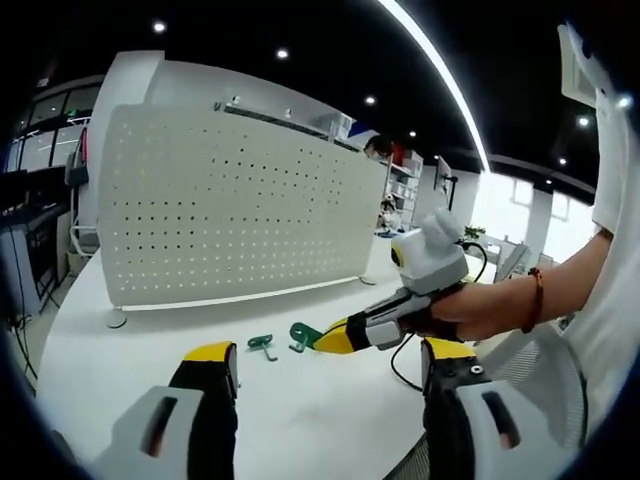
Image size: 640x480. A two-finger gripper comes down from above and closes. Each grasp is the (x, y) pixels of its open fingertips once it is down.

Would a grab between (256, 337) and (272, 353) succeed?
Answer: Yes

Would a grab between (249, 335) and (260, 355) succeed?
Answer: Yes

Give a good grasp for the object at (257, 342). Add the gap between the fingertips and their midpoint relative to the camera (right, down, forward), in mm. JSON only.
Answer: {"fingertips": [[263, 334], [263, 357]], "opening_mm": 58, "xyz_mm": [-101, 163, 307]}

